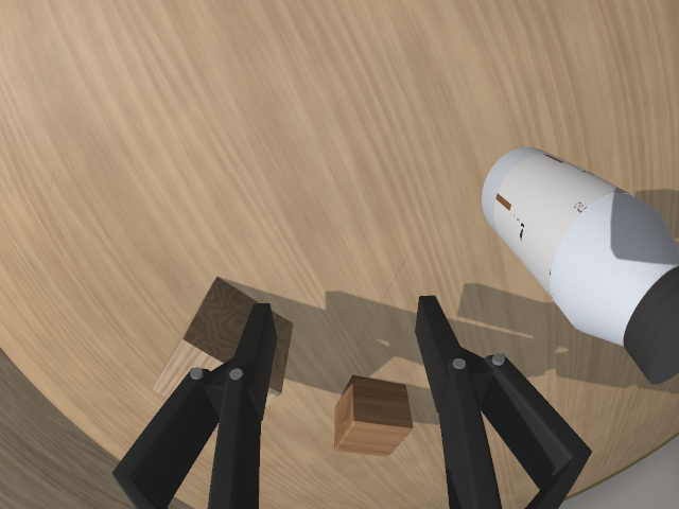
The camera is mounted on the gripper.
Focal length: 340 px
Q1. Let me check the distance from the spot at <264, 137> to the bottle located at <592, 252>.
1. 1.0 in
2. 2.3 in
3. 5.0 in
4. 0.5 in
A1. 3

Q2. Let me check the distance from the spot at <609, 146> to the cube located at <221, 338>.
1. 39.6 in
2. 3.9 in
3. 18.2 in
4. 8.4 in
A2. 4

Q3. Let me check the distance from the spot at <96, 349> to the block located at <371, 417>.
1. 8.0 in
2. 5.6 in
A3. 1

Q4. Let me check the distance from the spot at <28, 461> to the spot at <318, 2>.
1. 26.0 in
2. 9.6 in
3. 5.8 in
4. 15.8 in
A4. 1

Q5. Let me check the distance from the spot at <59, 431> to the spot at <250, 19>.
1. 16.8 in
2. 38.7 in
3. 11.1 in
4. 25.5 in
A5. 4

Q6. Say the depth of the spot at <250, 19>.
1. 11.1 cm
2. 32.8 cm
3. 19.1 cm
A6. 1

